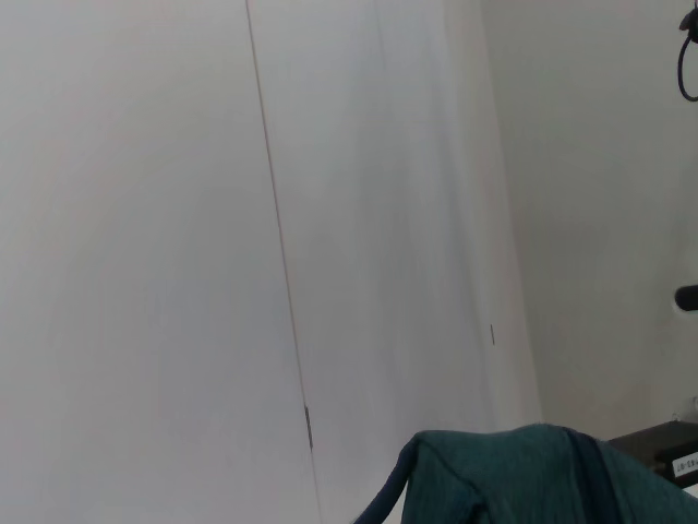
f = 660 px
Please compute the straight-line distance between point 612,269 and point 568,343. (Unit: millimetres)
205 mm.
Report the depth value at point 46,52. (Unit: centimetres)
46.1 cm.
